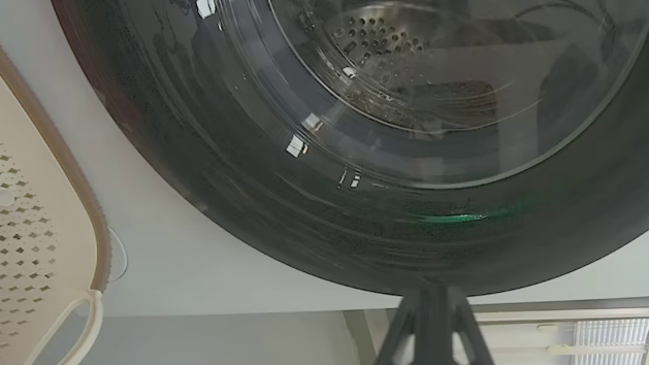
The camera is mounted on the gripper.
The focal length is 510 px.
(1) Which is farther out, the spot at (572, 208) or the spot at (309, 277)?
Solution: spot at (309, 277)
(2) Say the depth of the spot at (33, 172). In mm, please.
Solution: 477
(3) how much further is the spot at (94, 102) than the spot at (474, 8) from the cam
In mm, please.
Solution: 68
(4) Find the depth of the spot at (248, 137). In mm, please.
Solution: 404
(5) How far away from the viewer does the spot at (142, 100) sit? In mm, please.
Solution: 396
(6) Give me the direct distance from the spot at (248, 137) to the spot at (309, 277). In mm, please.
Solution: 168
